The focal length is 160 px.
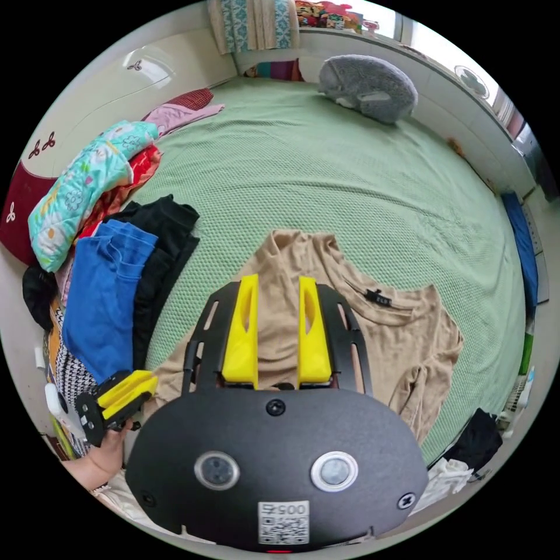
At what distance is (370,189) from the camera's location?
0.271 m

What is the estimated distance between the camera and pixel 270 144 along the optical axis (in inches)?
12.53

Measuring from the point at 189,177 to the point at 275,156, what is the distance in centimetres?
20.9

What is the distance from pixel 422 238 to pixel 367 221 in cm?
13.2

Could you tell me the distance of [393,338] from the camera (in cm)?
20.5

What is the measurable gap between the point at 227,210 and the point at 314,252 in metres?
0.170

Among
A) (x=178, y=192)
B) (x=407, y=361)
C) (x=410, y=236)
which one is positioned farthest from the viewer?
(x=178, y=192)

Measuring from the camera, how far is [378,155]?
0.318 meters

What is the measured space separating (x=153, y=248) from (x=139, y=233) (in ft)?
0.112

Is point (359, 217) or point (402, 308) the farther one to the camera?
point (359, 217)

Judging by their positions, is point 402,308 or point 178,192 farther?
point 178,192

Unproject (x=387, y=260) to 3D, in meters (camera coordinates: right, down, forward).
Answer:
(0.175, -0.037, 0.234)

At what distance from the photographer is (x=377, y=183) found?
0.282 meters

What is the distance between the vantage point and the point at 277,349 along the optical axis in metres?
0.213

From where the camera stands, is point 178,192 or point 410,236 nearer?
point 410,236

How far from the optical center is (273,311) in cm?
22.4

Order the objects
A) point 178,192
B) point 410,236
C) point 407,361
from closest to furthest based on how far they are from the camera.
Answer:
point 407,361
point 410,236
point 178,192

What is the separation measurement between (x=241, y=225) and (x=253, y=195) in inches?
2.70

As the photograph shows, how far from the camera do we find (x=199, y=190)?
0.287 meters

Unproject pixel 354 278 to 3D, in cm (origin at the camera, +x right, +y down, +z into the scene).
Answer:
(10.8, -0.7, 22.7)

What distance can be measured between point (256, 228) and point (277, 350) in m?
0.189

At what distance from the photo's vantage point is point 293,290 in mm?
227

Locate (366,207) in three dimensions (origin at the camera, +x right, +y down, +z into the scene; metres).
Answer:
(0.158, -0.140, 0.261)
